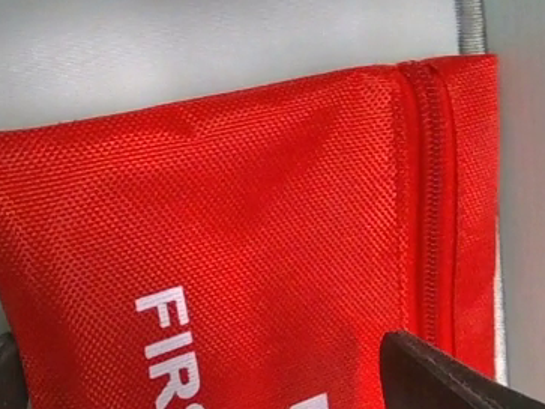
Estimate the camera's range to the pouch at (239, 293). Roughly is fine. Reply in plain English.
The camera is separated from the pouch at (239, 293) by 6in.

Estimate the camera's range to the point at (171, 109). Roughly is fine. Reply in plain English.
The camera is separated from the point at (171, 109) by 6in.

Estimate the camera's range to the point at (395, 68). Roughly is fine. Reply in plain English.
The camera is separated from the point at (395, 68) by 6in.

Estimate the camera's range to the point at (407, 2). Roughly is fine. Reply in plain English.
The camera is separated from the point at (407, 2) by 7in.

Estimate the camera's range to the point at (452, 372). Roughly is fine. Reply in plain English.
The camera is separated from the point at (452, 372) by 4in.

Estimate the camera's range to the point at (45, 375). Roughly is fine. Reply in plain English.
The camera is separated from the point at (45, 375) by 5in.

